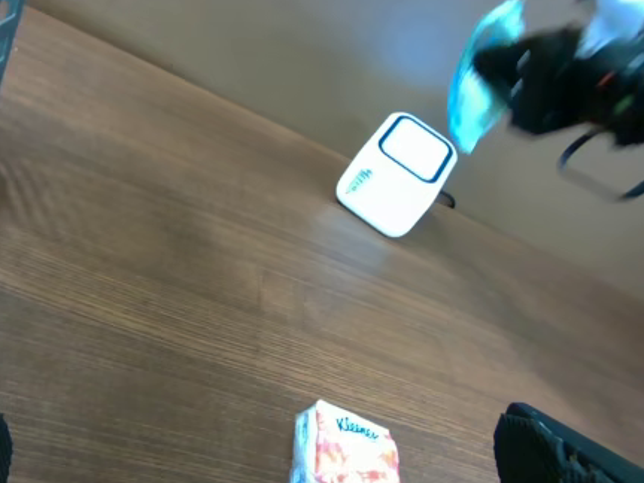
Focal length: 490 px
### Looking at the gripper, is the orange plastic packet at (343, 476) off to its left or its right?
Right.

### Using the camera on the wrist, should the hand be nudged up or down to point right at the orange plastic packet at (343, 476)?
Down.

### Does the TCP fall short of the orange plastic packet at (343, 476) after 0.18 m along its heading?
No.

